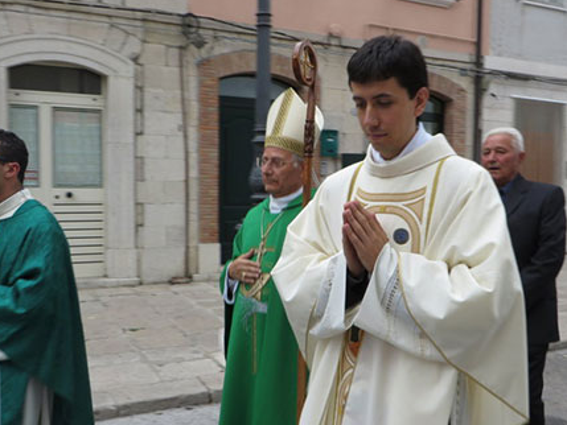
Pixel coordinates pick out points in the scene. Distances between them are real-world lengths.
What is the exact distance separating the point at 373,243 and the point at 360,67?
1.77ft

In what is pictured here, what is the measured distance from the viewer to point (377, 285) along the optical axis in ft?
6.84

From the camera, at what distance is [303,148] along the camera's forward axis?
3225mm

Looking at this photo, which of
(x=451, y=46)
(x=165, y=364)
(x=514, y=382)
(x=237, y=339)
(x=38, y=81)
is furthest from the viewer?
(x=451, y=46)

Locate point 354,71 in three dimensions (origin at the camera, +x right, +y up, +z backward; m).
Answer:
(0.22, 0.43, -2.20)

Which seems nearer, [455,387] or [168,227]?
[455,387]

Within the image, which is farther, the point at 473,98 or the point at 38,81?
the point at 473,98

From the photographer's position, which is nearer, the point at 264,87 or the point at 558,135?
the point at 264,87

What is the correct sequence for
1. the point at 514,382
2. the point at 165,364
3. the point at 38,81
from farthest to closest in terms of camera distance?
the point at 38,81, the point at 165,364, the point at 514,382

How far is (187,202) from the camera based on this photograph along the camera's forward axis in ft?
32.8

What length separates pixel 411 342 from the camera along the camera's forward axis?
2063 mm

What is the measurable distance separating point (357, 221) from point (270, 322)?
1.14m

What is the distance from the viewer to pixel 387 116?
7.23 feet

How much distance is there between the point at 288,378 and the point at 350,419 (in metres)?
0.94

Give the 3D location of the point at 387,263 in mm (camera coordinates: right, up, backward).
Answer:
(304, -148, -2078)

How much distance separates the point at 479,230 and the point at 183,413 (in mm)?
3568

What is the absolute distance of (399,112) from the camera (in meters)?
2.21

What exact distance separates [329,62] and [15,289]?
8762 millimetres

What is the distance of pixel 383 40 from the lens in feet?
7.21

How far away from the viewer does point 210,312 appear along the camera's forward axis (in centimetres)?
810

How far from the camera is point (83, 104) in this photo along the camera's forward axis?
31.6ft

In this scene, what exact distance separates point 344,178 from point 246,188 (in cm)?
812

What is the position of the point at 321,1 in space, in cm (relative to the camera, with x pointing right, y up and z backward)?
(59, 320, -1103)
